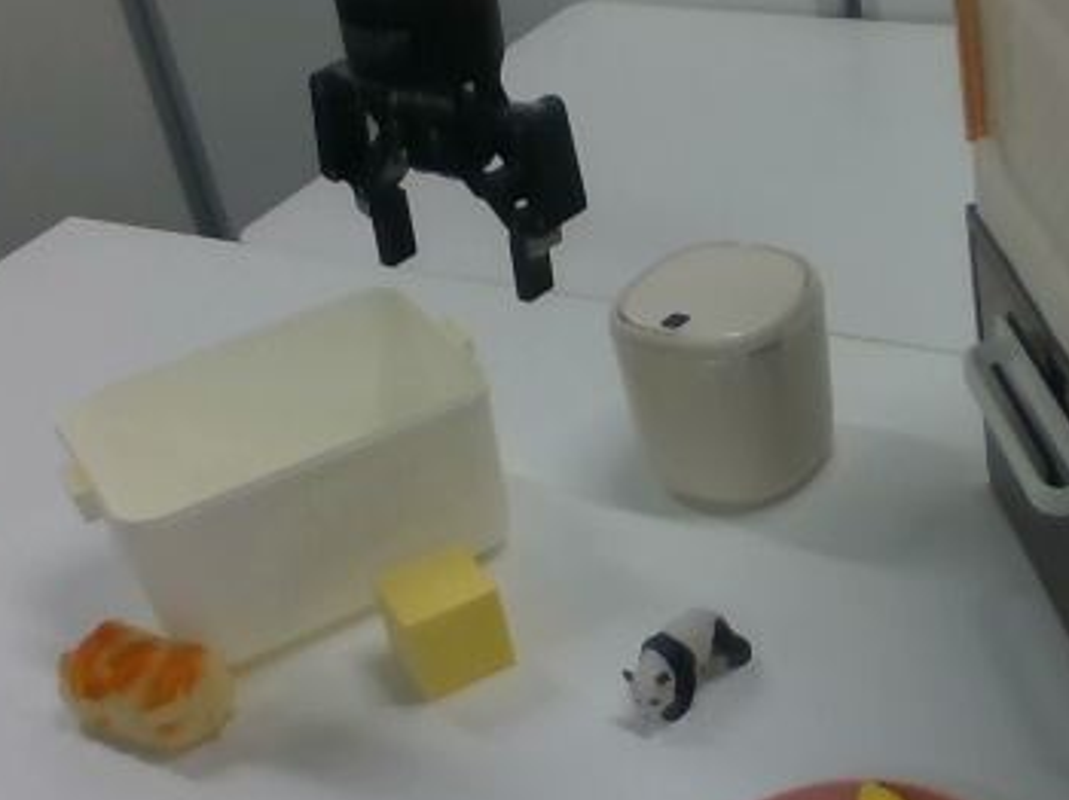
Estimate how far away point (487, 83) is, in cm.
87.4
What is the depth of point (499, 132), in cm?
89.5
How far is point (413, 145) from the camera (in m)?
0.907
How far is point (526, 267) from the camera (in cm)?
91.2
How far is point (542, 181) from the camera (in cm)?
87.2
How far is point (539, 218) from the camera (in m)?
0.882
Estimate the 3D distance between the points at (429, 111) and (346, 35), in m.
0.053
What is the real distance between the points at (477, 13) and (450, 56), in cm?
2.4
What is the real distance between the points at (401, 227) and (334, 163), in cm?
4.7
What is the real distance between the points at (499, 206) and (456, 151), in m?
0.033
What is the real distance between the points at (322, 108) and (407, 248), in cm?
8.6
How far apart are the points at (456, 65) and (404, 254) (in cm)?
14.4
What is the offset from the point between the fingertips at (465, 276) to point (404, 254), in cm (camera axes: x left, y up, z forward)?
3.6, 1.3, 2.1
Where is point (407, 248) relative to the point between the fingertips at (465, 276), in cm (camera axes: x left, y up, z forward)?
3.4, 1.6, 2.2
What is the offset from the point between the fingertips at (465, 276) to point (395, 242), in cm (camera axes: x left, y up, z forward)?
3.9, 1.9, 1.3
